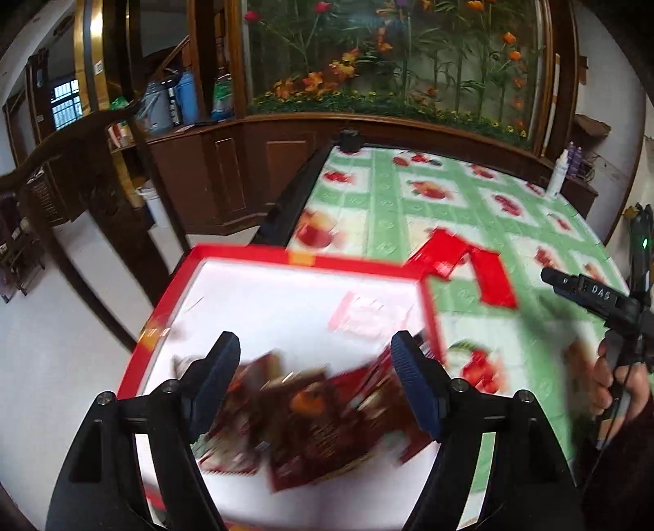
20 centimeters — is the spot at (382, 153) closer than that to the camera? No
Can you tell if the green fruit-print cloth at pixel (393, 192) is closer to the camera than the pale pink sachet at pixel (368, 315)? No
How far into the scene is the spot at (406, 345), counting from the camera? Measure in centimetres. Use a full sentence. From where the picture was taken, the spot at (406, 345) is about 9.6 centimeters away.
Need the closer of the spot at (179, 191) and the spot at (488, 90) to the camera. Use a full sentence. In this photo, of the spot at (179, 191) and the spot at (488, 90), the one closer to the camera is the spot at (488, 90).
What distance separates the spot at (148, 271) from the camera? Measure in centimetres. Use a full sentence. Measured from the camera, the spot at (148, 271) is 50.2 centimeters away.
